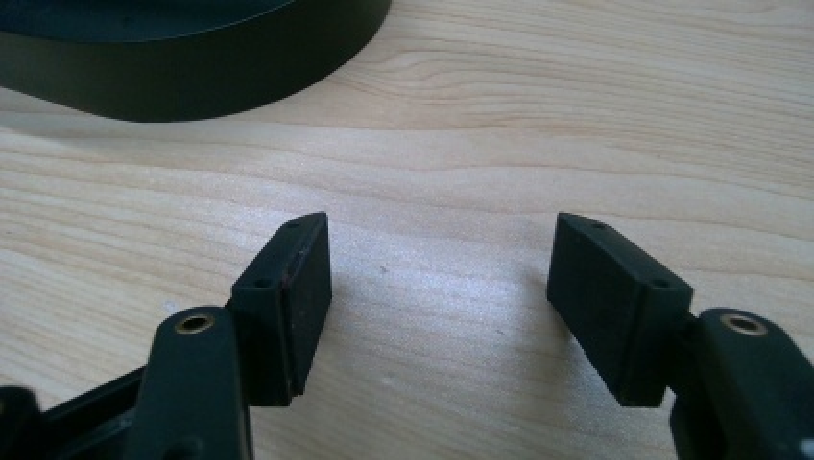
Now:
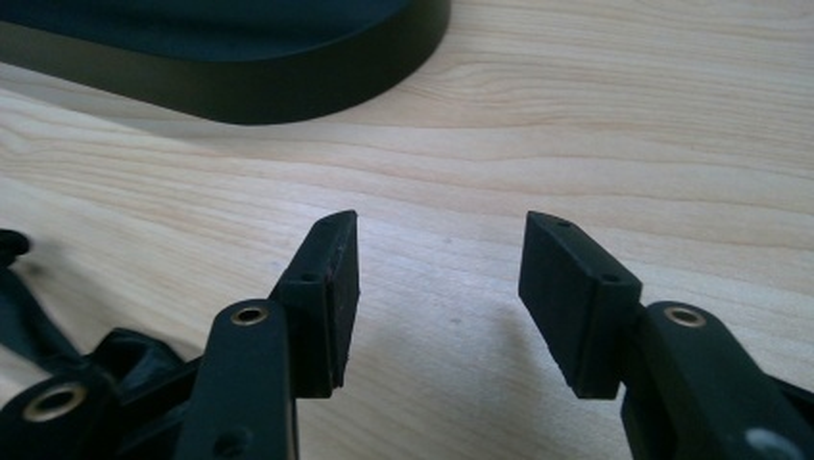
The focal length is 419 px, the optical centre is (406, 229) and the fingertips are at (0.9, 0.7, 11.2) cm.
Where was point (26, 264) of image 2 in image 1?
out of view
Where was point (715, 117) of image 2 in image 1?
[682, 122]
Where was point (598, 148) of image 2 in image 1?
[557, 156]
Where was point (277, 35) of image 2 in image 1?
[186, 10]
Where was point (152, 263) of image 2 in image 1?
[3, 306]
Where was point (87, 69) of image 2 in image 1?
out of view
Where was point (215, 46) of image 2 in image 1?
[107, 22]
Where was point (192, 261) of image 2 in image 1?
[60, 302]
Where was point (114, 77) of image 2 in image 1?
out of view
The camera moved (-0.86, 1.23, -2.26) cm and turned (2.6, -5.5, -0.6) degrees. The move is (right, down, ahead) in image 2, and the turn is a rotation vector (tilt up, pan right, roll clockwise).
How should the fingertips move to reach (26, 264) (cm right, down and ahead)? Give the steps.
Match in image 1: out of view, so can't triangulate
Depth ≈ 14.0 cm
Right of the camera = (x - centre x) * depth / focal length = (26 - 406) * 14.0 / 419 = -12.7 cm
Down from the camera = (y - centre y) * depth / focal length = (264 - 229) * 14.0 / 419 = 1.2 cm
Offset = (right, down, depth) - fingertips = (-12.7, 1.2, 14.0) - (0.9, 0.7, 11.2) = (-13.6, 0.5, 2.8) cm
Between the fingers? no
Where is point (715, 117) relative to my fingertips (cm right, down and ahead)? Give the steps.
Match in image 1: (682, 122)
Lens distortion: small
Without the rotation = (682, 122) rotated by (-2.6, 5.5, 0.6) degrees = (741, 138)
Disparity in x = 741 - 715 = 26 px
Pixels from centre = 741 - 406 = 335 px
Depth = (focal length * move right - pixels from centre * move ahead) / disparity = (419 * (-0.86) - 335 * (-2.26)) / 26 = (-360.34 - (-757.1)) / 26 = 396.76 / 26 = 15.3 cm
Right of the camera = (x - centre x) * depth / focal length = (715 - 406) * 15.3 / 419 = 11.3 cm
Down from the camera = (y - centre y) * depth / focal length = (117 - 229) * 15.3 / 419 = -4.1 cm
Offset = (right, down, depth) - fingertips = (11.3, -4.1, 15.3) - (0.9, 0.7, 11.2) = (10.4, -4.8, 4.1) cm
Between the fingers? no
